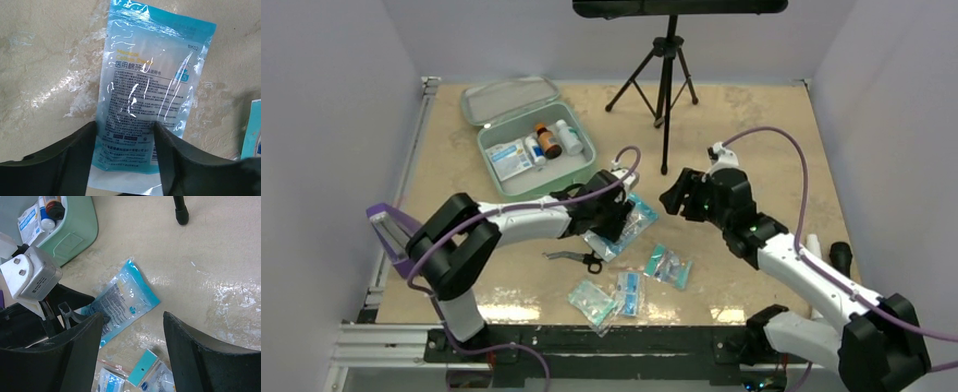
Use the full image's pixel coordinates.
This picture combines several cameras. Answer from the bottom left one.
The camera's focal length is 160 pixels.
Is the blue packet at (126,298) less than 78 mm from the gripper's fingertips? no
